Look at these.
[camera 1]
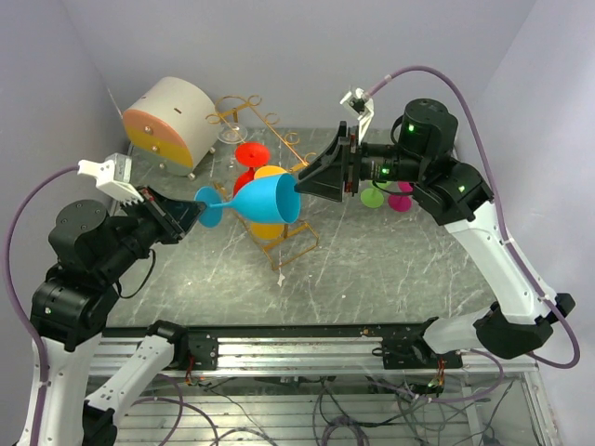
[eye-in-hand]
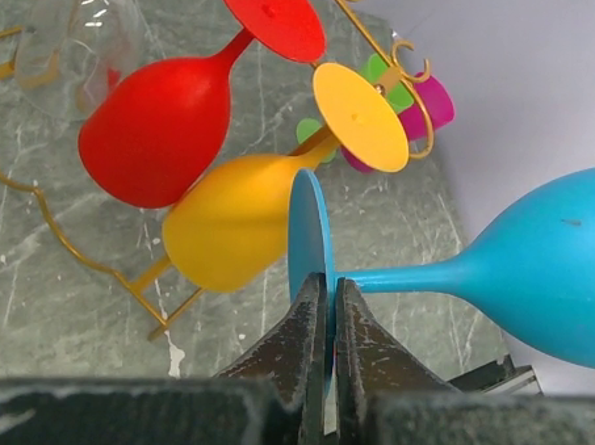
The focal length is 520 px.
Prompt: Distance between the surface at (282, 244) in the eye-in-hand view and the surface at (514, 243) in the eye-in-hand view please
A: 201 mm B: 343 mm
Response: A

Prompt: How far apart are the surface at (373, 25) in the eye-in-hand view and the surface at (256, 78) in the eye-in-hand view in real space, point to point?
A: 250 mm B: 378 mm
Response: B

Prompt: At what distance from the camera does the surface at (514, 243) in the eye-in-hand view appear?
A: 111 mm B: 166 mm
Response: B

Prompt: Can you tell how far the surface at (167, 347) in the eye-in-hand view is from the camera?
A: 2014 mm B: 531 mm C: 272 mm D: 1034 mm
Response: B

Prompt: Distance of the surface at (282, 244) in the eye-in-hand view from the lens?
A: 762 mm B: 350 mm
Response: B

